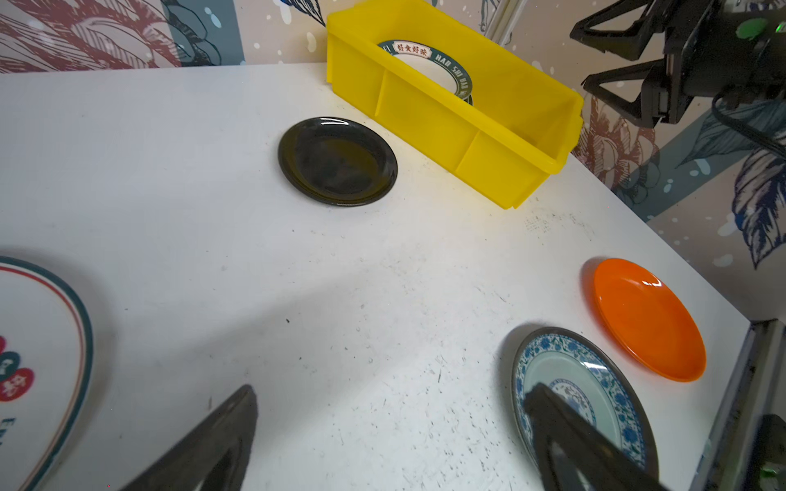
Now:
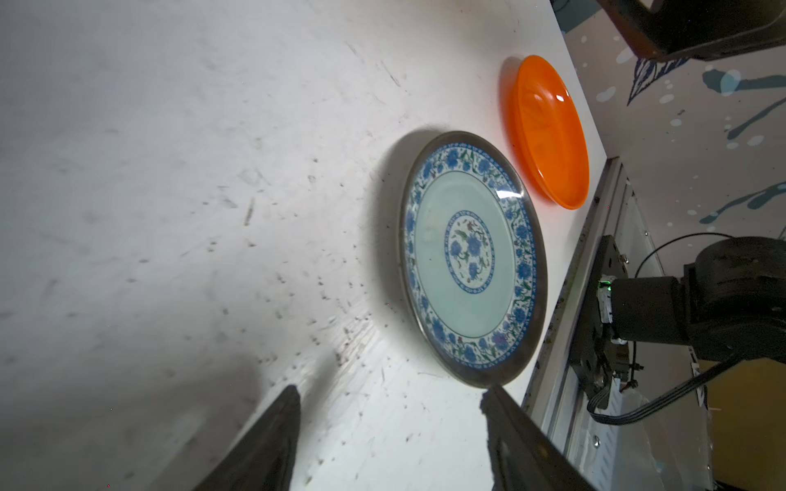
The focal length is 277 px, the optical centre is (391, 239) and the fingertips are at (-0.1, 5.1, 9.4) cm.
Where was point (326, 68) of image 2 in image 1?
[467, 302]
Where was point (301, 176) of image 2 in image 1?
[458, 358]
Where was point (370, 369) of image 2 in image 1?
[502, 480]
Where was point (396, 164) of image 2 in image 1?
[507, 348]
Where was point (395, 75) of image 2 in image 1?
[502, 296]
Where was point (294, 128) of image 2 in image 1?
[454, 334]
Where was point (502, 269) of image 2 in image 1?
[604, 430]
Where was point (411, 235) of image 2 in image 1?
[520, 394]
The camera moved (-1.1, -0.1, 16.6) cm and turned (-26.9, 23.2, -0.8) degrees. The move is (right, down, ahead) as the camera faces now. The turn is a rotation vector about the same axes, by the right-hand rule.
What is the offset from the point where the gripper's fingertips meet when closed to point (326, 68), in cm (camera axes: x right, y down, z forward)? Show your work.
Same point in image 1: (467, 302)
Lens distortion: small, but non-square pixels can throw off triangulation
Depth ≈ 14.3 cm
Right of the camera ≈ -3.3 cm
Down from the camera ≈ -8.3 cm
From the fingertips = (right, down, depth) - fingertips = (-3.3, -8.3, 14.3) - (-0.1, 5.1, 9.4) = (-3.2, -13.4, 4.9) cm
Between the fingers? no
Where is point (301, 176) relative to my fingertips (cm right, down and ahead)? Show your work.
Same point in image 1: (458, 358)
Lens distortion: small, but non-square pixels can throw off triangulation
Depth ≈ 12.7 cm
Right of the camera ≈ -4.1 cm
Down from the camera ≈ -2.7 cm
From the fingertips = (right, down, depth) - fingertips = (-4.1, -2.7, 12.7) - (-0.1, 5.1, 9.4) = (-4.0, -7.8, 3.3) cm
Between the fingers? no
